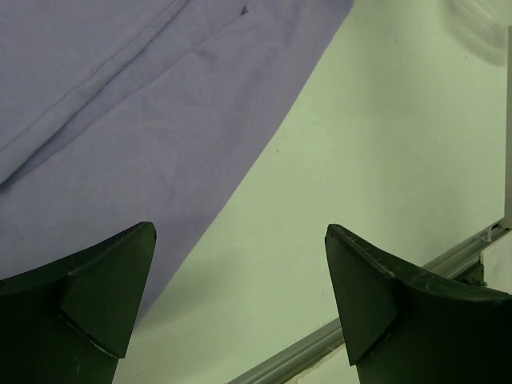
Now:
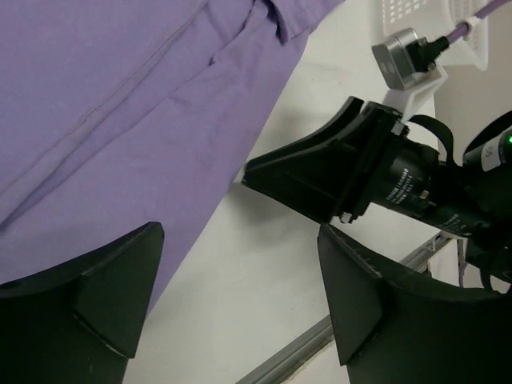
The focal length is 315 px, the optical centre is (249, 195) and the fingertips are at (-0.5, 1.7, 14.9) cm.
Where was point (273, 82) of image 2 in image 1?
[315, 38]
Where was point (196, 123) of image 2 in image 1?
[223, 81]
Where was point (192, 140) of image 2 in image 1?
[218, 100]
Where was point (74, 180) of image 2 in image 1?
[84, 139]
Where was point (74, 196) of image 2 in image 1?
[83, 157]
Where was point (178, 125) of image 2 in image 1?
[202, 82]
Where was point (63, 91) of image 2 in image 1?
[73, 38]
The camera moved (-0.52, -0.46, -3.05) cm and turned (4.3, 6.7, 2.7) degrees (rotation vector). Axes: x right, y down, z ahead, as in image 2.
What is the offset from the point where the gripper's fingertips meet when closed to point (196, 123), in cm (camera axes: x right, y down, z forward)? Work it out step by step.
Match in image 1: (223, 81)
Lens distortion: small
Corrected for the turn = (223, 81) rotated by (-4.3, -6.7, -2.7) degrees = (182, 108)
Disparity in y = 108 - 123 = -15 px
Pixels from centre = 108 - 195 = -87 px
Depth = (focal length * move down - pixels from centre * move ahead) / disparity = (315 * (-0.46) - (-87) * (-3.05)) / (-15) = (-144.9 - 265.35) / (-15) = -410.25 / (-15) = 27.4 cm
Right of the camera = (x - centre x) * depth / focal length = (196 - 249) * 27.4 / 315 = -4.6 cm
Down from the camera = (y - centre y) * depth / focal length = (123 - 195) * 27.4 / 315 = -6.3 cm
From the fingertips = (right, down, depth) - fingertips = (-4.6, -6.3, 27.4) - (-0.5, 1.7, 14.9) = (-4.1, -8.0, 12.5) cm
Is that point where the fingertips would close? no
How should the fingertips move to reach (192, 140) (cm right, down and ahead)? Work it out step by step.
Match in image 1: (218, 100)
Lens distortion: small
Corrected for the turn = (218, 100) rotated by (-4.3, -6.7, -2.7) degrees = (177, 126)
Disparity in x = 177 - 192 = -15 px
Pixels from centre = 177 - 249 = -72 px
Depth = (focal length * move right - pixels from centre * move ahead) / disparity = (315 * (-0.52) - (-72) * (-3.05)) / (-15) = (-163.8 - 219.6) / (-15) = -383.4 / (-15) = 25.6 cm
Right of the camera = (x - centre x) * depth / focal length = (192 - 249) * 25.6 / 315 = -4.6 cm
Down from the camera = (y - centre y) * depth / focal length = (140 - 195) * 25.6 / 315 = -4.5 cm
From the fingertips = (right, down, depth) - fingertips = (-4.6, -4.5, 25.6) - (-0.5, 1.7, 14.9) = (-4.1, -6.2, 10.7) cm
Is that point where the fingertips would close? no
